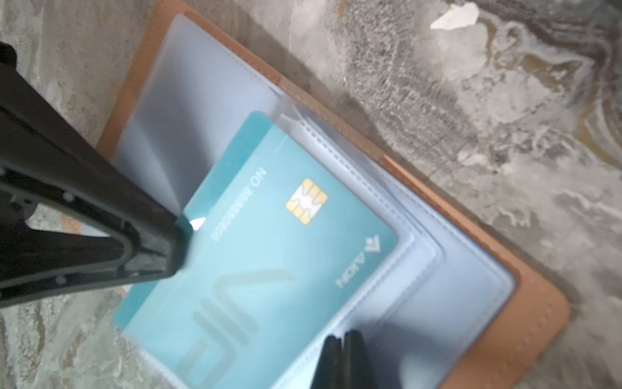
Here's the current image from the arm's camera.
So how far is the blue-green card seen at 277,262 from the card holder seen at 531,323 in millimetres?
I get 69 millimeters.
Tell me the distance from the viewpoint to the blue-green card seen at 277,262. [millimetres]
That's 102 millimeters.
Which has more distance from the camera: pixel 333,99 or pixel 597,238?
It's pixel 333,99.
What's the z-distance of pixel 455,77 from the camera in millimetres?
90 millimeters from the camera.
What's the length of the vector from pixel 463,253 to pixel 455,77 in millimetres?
It's about 46 millimeters.
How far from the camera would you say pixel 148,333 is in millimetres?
Its depth is about 120 millimeters.
